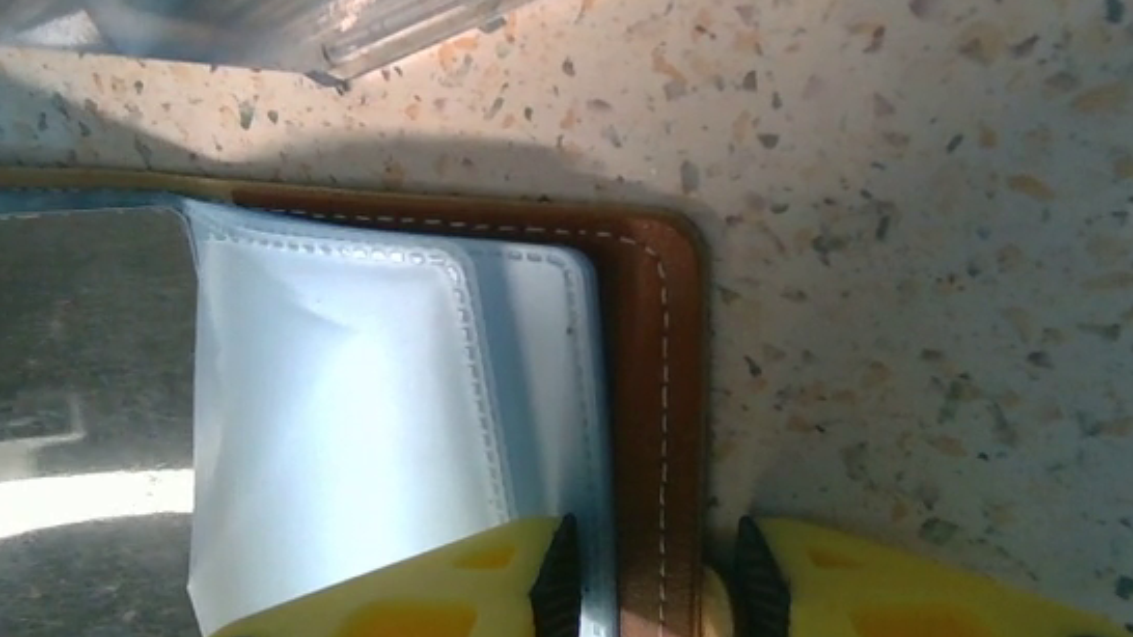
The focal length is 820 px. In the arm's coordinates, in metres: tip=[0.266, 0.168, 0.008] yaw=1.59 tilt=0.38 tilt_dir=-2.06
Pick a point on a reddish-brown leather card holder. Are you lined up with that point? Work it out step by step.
Reddish-brown leather card holder: at (660, 349)
Where the gripper would land: (658, 554)
Error right in the picture ~ 0.001 m
Error up in the picture ~ 0.026 m
Picture right, in the arm's axes = (cos(yaw), sin(yaw)) = (cos(1.59), sin(1.59)) = (-0.019, 1.000)
Picture up, in the arm's axes = (-sin(yaw), cos(yaw)) = (-1.000, -0.019)
Move = error right * picture right + error up * picture up = 0.001 * (-0.019, 1.000) + 0.026 * (-1.000, -0.019) = (-0.026, 0.001) m
Goal = tip + move = (0.266, 0.168) + (-0.026, 0.001) = (0.240, 0.169) m
Length of the move = sqrt((-0.026)**2 + 0.001**2) = 0.026 m
Lined up (within 0.02 m)? 0.026 >= 0.02, so no
